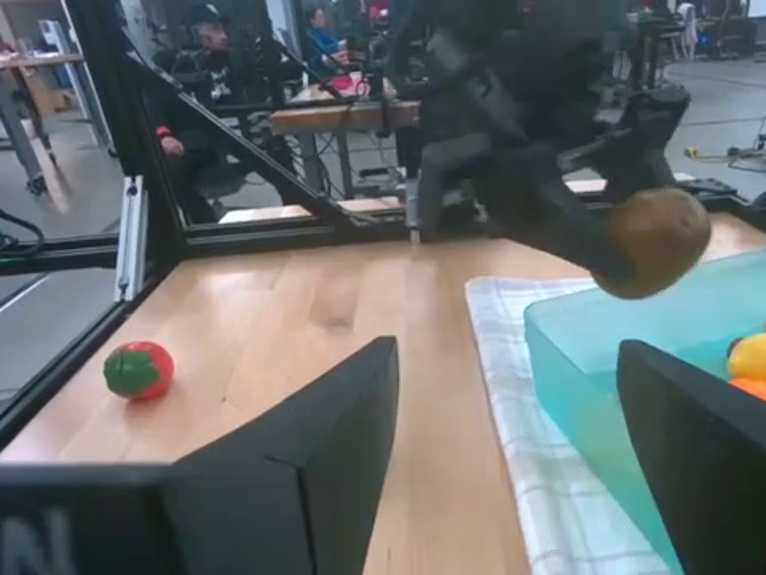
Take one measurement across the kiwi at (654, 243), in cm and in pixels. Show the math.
True size ≈ 5.7 cm
Endpoints: (640, 298), (669, 186)
Size in pixels = sqrt((669 - 640)^2 + (298 - 186)^2) = 116 px
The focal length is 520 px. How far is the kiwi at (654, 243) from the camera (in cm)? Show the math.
Distance = focal length * true size / size in pixels = 520 * 5.7 / 116 = 25.6 cm
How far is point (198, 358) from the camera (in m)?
0.441
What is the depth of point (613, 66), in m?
0.292
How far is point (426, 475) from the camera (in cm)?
31.0
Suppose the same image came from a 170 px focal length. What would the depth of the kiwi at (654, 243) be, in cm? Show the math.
Distance = focal length * true size / size in pixels = 170 * 5.7 / 116 = 8.4 cm
